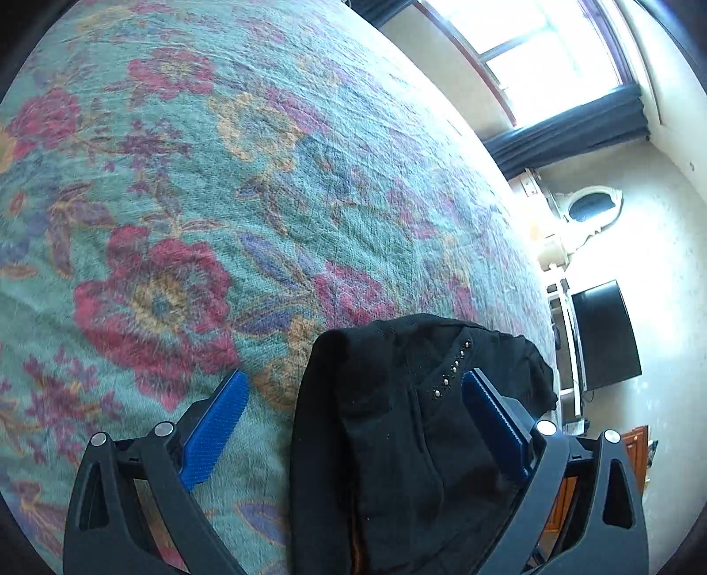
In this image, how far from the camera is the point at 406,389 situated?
0.162 m

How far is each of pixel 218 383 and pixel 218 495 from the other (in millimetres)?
49

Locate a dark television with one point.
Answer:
(606, 335)

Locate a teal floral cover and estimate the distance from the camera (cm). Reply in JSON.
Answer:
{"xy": [185, 186], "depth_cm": 10.5}

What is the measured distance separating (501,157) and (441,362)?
10.609ft

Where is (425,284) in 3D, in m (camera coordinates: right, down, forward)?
(0.062, -0.011, 0.228)

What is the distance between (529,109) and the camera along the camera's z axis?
2047 millimetres

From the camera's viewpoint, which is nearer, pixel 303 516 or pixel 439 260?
pixel 303 516

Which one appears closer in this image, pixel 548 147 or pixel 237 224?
pixel 237 224

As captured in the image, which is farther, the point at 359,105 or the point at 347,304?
the point at 359,105

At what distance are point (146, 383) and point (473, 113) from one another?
329.3cm

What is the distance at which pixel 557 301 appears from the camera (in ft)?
6.005

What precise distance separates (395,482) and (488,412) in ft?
0.267

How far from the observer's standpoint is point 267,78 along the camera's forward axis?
0.165m

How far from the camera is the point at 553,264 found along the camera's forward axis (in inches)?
77.89

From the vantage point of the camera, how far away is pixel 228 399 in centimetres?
8.7

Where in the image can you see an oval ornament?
(590, 207)

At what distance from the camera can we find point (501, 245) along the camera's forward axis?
0.545 metres

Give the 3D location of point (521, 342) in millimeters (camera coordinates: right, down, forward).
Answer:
(282, 75, 388)

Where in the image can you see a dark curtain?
(570, 128)

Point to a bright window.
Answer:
[543, 44]

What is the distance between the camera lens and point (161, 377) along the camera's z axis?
80 mm
